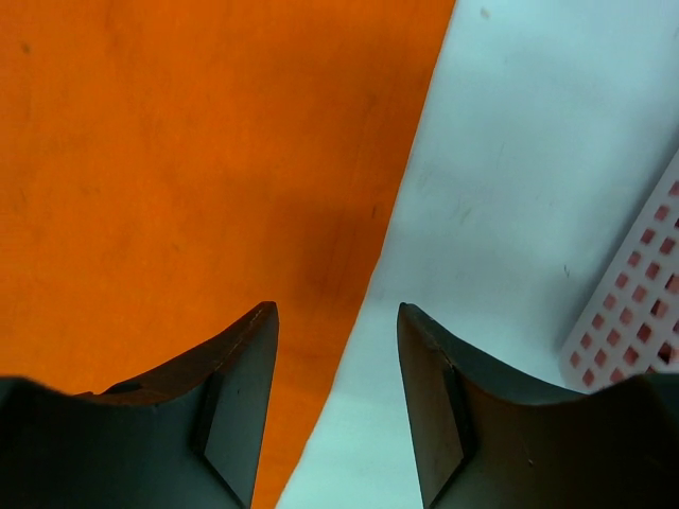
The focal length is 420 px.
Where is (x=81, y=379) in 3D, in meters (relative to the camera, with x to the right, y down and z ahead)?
(-0.114, 0.057, 0.186)

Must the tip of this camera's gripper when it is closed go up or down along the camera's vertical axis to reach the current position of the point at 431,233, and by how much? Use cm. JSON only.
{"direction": "up", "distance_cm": 2.9}

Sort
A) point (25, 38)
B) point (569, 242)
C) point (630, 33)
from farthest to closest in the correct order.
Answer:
point (569, 242) → point (630, 33) → point (25, 38)

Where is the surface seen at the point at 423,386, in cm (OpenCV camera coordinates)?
(2.1, 3.3, 10.2)

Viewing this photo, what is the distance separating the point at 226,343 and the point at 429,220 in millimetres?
106

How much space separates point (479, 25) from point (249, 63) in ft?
0.275

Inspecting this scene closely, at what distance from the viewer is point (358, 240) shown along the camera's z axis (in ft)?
0.580

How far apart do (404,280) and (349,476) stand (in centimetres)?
12.3

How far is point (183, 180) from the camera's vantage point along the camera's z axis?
0.519 feet

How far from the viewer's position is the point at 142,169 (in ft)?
0.508

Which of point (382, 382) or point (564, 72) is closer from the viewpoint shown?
point (564, 72)

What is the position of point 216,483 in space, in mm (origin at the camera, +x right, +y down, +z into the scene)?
(-23, 45, 80)

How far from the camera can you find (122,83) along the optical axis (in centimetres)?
14.3

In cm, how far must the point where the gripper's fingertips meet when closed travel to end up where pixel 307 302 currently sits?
3.8

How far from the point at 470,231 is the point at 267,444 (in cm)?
14.7

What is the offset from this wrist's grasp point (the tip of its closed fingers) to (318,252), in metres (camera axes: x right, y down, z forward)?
(-0.007, -0.021, 0.028)

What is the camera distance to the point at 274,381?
19.9cm

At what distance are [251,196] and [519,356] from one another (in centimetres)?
15.6

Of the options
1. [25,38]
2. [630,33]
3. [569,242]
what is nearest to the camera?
[25,38]

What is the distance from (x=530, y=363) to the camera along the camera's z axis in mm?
216

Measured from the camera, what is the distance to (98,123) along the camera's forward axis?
147 mm

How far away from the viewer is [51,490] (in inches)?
1.60

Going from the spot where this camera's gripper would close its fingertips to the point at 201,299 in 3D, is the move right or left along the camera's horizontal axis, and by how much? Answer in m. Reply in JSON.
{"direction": "left", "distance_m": 0.058}

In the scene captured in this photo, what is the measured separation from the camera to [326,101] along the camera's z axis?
154 mm

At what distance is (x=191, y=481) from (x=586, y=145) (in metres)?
0.186

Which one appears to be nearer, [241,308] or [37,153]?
[37,153]
